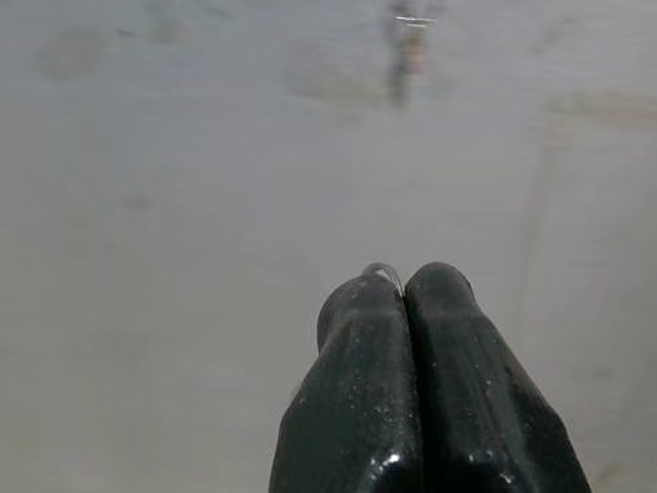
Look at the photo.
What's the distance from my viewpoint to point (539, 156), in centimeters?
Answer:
59.6 centimetres
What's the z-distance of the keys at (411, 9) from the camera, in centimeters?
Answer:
55.5 centimetres
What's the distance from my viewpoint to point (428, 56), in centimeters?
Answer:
57.0 centimetres
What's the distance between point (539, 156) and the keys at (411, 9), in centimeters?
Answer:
21.1 centimetres
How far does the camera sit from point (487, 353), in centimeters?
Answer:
6.7 centimetres
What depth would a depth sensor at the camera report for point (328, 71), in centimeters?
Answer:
58.6 centimetres
